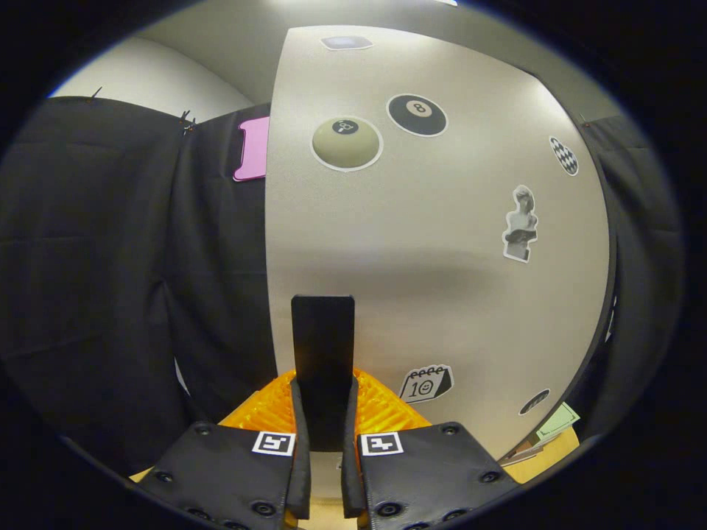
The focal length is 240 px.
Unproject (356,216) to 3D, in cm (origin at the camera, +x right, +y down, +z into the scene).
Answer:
(0.2, -3.7, 15.8)

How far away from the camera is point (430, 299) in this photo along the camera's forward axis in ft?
0.561

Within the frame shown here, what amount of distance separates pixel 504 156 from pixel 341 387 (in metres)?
0.251

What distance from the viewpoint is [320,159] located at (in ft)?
0.502

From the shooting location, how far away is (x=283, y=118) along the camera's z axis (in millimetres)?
150

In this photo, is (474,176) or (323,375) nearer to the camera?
(323,375)

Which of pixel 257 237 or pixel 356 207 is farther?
pixel 257 237

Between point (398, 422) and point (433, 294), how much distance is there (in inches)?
4.35

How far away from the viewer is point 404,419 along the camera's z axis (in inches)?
3.43

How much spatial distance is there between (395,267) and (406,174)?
80 millimetres

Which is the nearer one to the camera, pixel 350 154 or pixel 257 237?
pixel 350 154

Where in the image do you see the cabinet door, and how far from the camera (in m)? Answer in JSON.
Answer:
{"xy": [443, 243], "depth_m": 0.170}

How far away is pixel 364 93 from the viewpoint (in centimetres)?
15.5

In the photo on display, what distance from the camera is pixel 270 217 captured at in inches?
5.92

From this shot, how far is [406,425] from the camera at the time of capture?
0.082 metres

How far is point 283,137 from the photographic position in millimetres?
150

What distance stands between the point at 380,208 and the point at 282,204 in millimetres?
68

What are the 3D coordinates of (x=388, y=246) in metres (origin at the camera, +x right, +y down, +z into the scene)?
(0.025, -0.015, 0.163)
